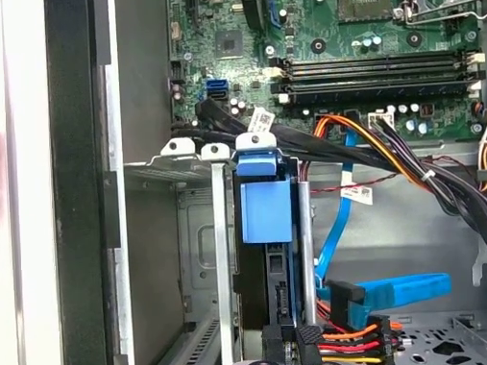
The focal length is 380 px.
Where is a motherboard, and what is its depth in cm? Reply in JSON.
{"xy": [302, 41], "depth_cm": 30.2}
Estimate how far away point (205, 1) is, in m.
0.305
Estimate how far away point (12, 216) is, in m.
0.336
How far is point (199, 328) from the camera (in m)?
0.283
